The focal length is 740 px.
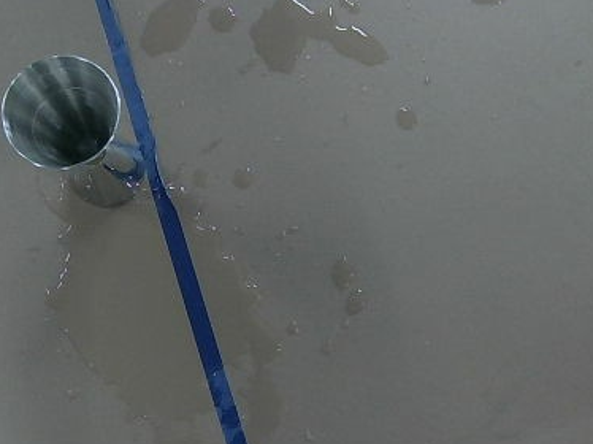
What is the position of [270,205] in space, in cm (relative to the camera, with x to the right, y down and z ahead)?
(-1.4, -0.9, 40.6)

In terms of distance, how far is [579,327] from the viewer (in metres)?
0.41

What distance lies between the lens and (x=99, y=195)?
396mm

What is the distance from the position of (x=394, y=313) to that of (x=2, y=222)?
21.8cm

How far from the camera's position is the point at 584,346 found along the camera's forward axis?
411mm

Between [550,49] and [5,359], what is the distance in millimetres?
347

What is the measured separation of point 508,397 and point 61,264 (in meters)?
0.25

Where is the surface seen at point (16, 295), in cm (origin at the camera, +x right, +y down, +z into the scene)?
(-15.0, 4.0, 38.7)

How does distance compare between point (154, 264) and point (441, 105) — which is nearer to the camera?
point (154, 264)

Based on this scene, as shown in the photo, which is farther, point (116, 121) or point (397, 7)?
point (397, 7)

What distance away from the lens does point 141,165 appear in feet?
1.32

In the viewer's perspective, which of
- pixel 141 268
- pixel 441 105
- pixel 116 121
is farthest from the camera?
pixel 441 105

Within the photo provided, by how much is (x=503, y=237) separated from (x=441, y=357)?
0.242 ft

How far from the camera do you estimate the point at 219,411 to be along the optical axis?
1.279 ft

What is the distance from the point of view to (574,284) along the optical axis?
415mm

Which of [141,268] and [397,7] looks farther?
[397,7]

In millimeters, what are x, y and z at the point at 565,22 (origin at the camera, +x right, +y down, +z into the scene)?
(154, -115, 434)

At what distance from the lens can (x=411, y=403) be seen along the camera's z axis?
399mm

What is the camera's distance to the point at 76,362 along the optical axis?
0.39m

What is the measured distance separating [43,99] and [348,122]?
6.95 inches

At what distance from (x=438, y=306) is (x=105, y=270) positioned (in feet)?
0.59

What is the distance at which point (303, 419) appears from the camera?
393mm

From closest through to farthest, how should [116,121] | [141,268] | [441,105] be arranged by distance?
[116,121] → [141,268] → [441,105]
